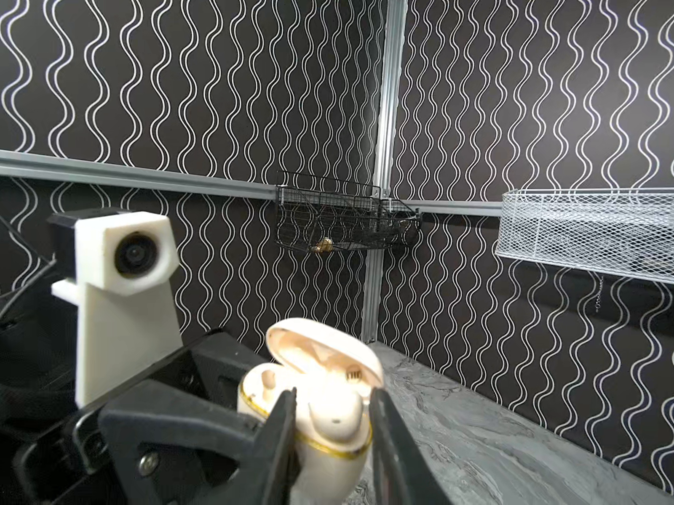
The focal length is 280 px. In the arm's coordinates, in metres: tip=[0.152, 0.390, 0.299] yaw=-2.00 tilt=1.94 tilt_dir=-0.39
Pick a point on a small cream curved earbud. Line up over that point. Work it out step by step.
Small cream curved earbud: pixel (335, 405)
Spot straight below the gripper: (330, 406)
Error right in the picture: about 0.001 m
Error up in the picture: about -0.005 m
Picture right, in the arm's axes = (cos(yaw), sin(yaw)) = (cos(-2.00), sin(-2.00)) = (-0.416, -0.909)
Picture up, in the arm's axes = (-sin(yaw), cos(yaw)) = (0.909, -0.416)
Move = error right * picture right + error up * picture up = 0.001 * (-0.416, -0.909) + (-0.005) * (0.909, -0.416) = (-0.005, 0.001) m
Goal = tip + move = (0.152, 0.390) + (-0.005, 0.001) = (0.147, 0.391) m
Length of the move = sqrt((-0.005)^2 + 0.001^2) = 0.005 m
Lined up to begin with (within 0.02 m)? 0.005 < 0.02, so yes
